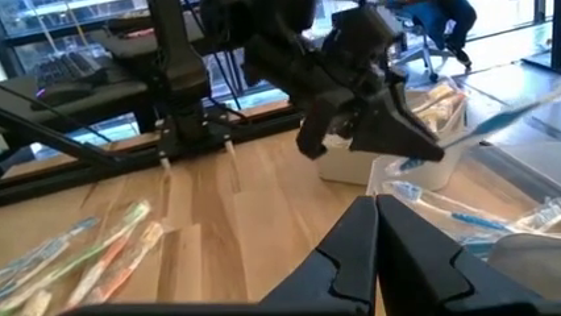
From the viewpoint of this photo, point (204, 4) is 17.0 inches away.
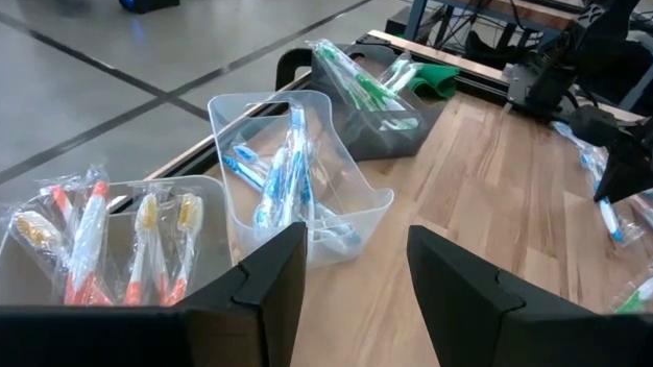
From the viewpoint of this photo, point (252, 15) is 129.7 inches away.
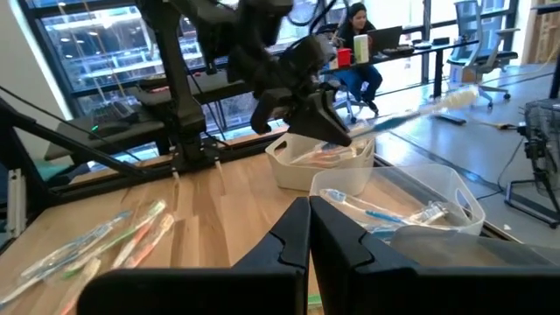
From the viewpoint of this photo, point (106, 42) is 125.1 inches away.
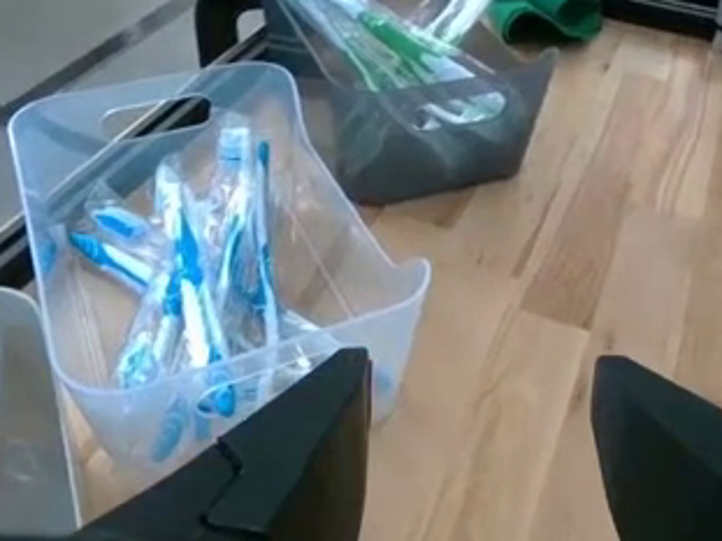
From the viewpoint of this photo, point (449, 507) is 12.0 inches away.
